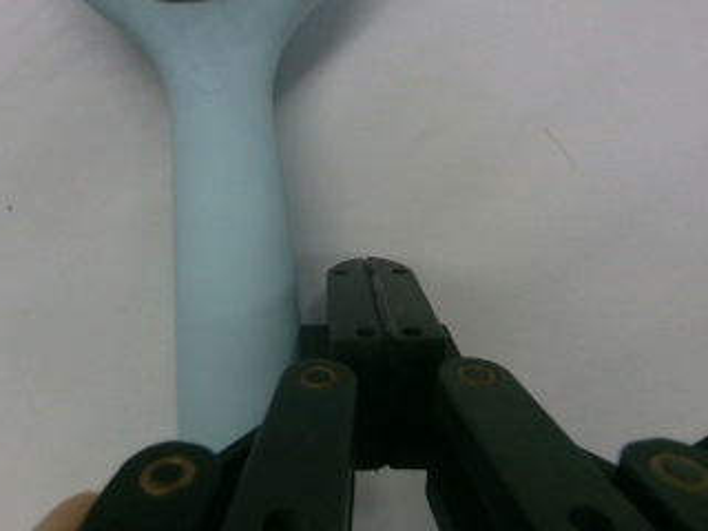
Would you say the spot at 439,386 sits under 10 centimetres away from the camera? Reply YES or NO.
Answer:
YES
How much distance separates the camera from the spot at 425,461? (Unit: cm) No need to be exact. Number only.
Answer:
8
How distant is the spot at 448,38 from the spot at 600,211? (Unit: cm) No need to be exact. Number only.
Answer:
5
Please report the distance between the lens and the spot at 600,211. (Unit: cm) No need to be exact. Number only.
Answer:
11
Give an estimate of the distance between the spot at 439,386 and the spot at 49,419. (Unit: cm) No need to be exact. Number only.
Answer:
10
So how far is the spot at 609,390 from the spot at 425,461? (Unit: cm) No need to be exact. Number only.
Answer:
6
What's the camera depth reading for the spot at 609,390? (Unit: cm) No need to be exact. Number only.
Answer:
11
